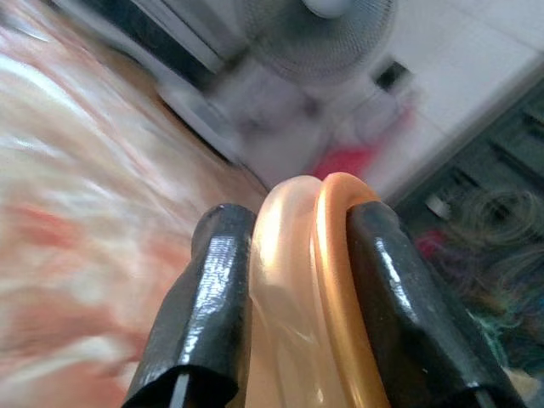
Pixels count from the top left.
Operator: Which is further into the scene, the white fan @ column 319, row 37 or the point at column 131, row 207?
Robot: the white fan @ column 319, row 37
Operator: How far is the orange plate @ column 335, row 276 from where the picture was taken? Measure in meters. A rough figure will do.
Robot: 0.07 m
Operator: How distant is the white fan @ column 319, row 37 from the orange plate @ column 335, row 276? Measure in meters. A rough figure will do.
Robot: 0.82 m
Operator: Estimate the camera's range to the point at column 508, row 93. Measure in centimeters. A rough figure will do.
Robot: 86 cm
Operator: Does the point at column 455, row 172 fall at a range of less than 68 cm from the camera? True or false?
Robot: false
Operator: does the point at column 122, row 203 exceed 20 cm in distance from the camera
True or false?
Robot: true
